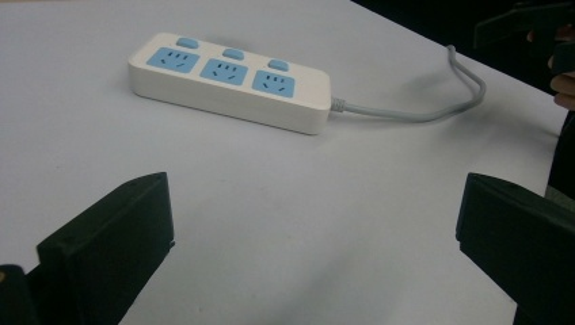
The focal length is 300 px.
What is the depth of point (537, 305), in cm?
6.4
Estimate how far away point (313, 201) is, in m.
0.206
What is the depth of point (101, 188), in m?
0.177
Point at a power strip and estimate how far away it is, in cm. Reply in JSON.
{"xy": [190, 72], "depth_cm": 23.5}
